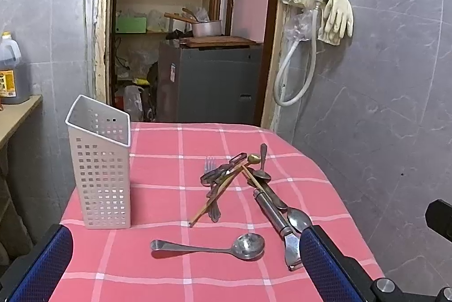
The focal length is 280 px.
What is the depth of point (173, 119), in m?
1.56
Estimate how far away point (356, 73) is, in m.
0.78
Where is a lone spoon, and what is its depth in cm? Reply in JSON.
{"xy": [209, 247], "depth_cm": 35.9}
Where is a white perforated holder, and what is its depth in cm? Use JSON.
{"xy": [102, 168], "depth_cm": 33.3}
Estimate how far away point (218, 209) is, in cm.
44.0
